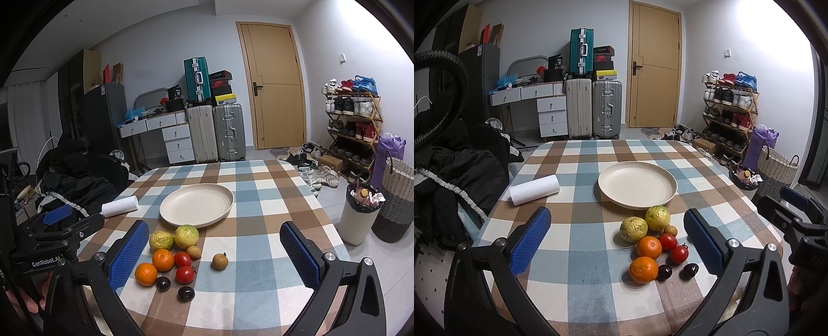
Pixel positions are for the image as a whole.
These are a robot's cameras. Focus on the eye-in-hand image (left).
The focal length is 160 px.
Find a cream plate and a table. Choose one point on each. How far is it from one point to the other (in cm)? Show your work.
Cream plate: at (196, 204), depth ≈ 44.4 cm
Table: at (271, 220), depth ≈ 34.9 cm
Gap across the image ≈ 18.6 cm
Depth gap = 44.4 − 34.9 = 9.5 cm
Total distance = √(gap across the image² + depth gap²) = √(18.6² + 9.5²) = 20.9 cm
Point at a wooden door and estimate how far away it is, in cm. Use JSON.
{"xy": [274, 85], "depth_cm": 216.2}
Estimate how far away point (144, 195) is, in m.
0.541
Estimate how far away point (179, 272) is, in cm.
22.1
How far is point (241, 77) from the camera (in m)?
2.122
